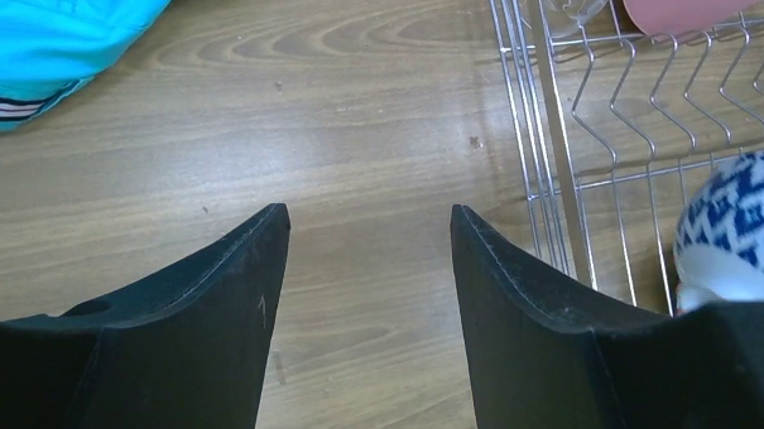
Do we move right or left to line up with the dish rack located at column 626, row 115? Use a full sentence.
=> To center on the dish rack located at column 626, row 115, the arm must translate right.
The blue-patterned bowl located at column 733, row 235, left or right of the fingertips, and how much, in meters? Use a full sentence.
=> Taken left-right from the claw, the blue-patterned bowl located at column 733, row 235 is located 0.156 m right.
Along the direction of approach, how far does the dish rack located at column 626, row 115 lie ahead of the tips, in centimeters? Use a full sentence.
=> The fingertips would draw even with the dish rack located at column 626, row 115 after a forward move of 20.3 cm.
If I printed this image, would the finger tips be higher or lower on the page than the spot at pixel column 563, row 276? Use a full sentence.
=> In the image, the finger tips appear higher than the spot at pixel column 563, row 276.
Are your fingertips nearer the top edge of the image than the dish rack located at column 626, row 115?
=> No.
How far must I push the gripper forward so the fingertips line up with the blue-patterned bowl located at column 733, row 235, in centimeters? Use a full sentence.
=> The forward distance from the fingertips along the approach axis to the blue-patterned bowl located at column 733, row 235 is 2.8 cm.
